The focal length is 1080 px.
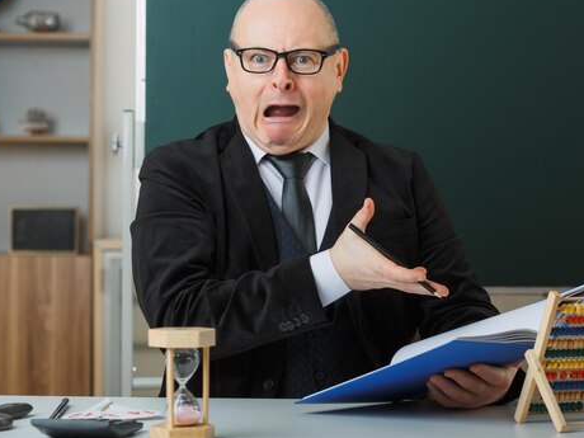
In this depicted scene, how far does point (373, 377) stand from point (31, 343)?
10.5ft

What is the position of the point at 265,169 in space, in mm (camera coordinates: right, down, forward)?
(-52, -99, 2157)

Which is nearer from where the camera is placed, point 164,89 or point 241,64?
point 241,64

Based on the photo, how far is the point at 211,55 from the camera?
2949 mm

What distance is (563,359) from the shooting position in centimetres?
151

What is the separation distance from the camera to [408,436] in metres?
1.38

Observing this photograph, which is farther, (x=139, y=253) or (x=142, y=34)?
(x=142, y=34)

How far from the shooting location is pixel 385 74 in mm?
2987

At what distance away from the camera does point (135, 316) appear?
311cm

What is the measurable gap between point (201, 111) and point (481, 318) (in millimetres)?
1207

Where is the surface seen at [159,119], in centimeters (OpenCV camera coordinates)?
(-36, -27, 295)

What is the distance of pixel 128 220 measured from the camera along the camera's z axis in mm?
3180

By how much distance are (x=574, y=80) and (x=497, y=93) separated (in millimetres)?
219

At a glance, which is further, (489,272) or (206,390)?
(489,272)

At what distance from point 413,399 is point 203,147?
0.71 metres

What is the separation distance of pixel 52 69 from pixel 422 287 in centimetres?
360

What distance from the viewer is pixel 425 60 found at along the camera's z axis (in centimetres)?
300

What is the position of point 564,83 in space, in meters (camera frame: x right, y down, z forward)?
(0.76, -0.38, 3.01)

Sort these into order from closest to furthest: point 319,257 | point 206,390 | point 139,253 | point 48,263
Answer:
point 206,390
point 319,257
point 139,253
point 48,263

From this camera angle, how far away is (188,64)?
2945 millimetres

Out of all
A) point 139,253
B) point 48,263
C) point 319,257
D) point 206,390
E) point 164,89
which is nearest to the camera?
point 206,390

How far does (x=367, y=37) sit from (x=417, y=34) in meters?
0.14

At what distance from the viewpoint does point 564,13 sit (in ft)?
9.90
